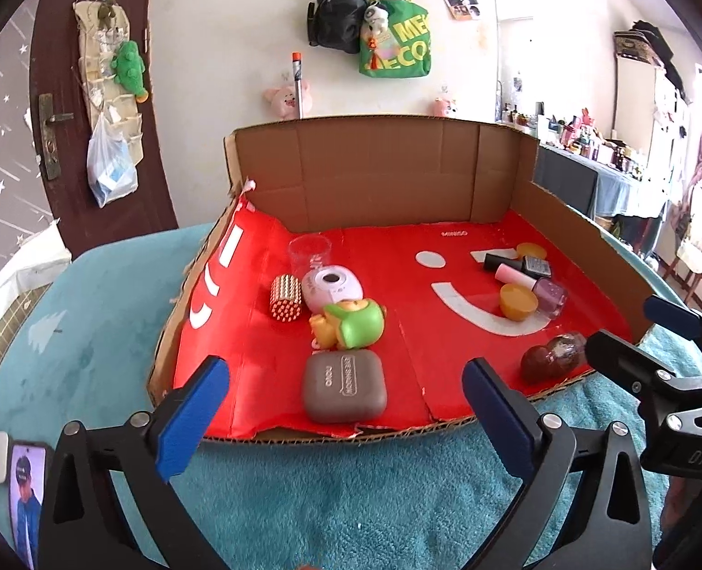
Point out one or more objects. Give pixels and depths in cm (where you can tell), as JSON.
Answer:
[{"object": "smooth brown rounded case", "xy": [345, 388], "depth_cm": 15.3}, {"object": "clear plastic cup", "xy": [309, 256]}, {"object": "pale pink round gadget", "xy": [329, 284], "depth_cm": 22.0}, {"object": "gold studded cylinder", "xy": [286, 299], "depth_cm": 21.1}, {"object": "shallow cardboard tray", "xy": [379, 169], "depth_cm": 30.2}]

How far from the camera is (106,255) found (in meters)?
0.330

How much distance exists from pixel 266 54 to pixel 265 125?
1.084 metres

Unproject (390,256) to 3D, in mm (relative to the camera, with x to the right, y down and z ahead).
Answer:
(42, -29, 294)

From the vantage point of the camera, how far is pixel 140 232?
916 millimetres

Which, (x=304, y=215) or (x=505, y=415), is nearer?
(x=505, y=415)

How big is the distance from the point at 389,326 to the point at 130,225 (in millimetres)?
1106

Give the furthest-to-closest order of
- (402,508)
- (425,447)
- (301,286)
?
(301,286) → (425,447) → (402,508)

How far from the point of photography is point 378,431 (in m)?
0.143

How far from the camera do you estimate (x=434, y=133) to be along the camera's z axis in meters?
0.279

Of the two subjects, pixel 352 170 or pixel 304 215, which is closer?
pixel 352 170

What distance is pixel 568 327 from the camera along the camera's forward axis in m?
0.205

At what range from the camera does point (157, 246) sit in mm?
341

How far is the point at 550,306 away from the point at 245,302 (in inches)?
10.30

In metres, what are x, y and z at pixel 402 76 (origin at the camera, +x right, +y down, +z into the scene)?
(0.233, -0.910, 0.986)

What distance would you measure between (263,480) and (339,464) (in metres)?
0.045

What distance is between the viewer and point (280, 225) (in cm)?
32.0

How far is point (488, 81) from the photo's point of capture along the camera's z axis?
108.9cm
